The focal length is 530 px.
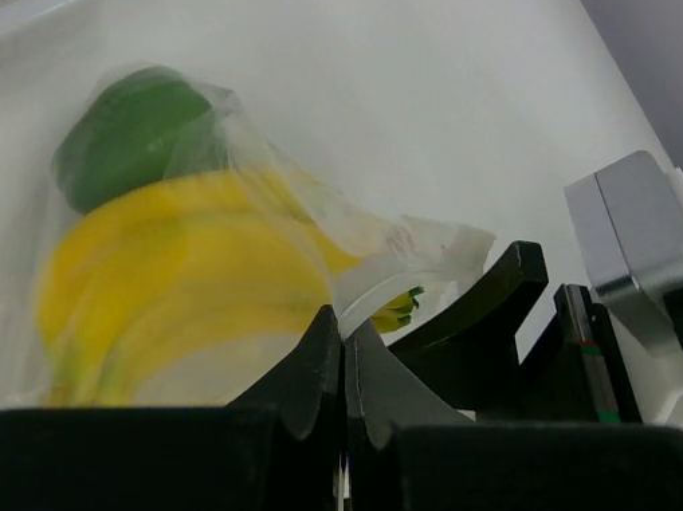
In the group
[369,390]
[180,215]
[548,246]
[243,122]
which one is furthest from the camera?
[548,246]

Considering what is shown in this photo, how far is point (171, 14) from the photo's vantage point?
35.5 cm

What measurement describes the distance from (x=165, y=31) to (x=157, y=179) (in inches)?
5.08

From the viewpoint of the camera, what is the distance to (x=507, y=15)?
0.49m

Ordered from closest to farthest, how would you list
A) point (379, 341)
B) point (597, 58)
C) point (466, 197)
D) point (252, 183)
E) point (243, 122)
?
1. point (379, 341)
2. point (252, 183)
3. point (243, 122)
4. point (466, 197)
5. point (597, 58)

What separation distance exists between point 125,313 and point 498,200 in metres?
0.32

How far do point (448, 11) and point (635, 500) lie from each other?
49.0 centimetres

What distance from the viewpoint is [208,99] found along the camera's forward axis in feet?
1.08

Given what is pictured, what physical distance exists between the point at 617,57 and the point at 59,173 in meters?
0.56

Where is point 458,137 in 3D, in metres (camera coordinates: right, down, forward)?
(0.098, -0.099, 0.440)

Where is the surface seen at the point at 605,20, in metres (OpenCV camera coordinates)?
(0.279, -0.248, 0.547)

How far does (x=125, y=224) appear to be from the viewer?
0.26m

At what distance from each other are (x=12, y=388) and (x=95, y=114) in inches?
6.38

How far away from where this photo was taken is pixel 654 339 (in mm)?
128

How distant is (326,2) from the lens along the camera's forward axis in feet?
1.33

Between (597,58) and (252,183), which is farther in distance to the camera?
(597,58)

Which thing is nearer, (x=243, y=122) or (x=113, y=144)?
(x=113, y=144)

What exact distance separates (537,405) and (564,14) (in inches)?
18.51

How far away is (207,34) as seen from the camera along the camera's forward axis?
363mm

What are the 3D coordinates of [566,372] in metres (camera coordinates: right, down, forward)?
(0.073, 0.038, 0.169)

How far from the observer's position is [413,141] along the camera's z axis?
0.42m

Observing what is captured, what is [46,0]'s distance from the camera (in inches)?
8.96

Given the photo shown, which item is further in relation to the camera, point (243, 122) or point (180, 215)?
point (243, 122)
